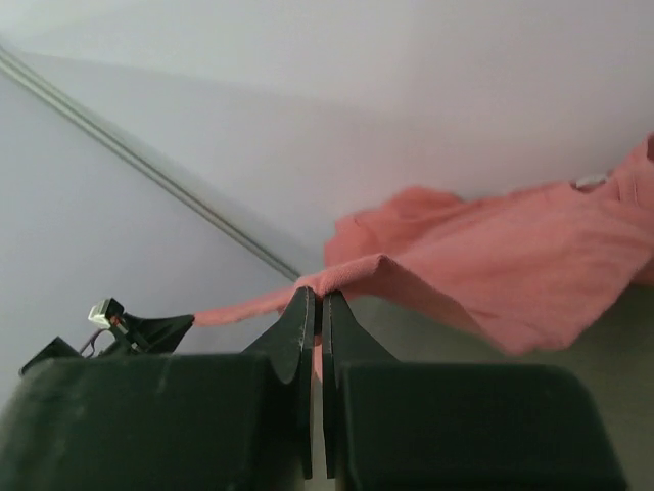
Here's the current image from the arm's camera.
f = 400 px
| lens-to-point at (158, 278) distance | 927 millimetres |
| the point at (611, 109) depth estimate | 377 millimetres |
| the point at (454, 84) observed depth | 431 millimetres |
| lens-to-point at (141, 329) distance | 650 millimetres |
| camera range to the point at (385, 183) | 621 millimetres |
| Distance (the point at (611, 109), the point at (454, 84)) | 151 millimetres |
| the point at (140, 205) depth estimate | 914 millimetres |
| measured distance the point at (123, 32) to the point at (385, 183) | 454 millimetres |
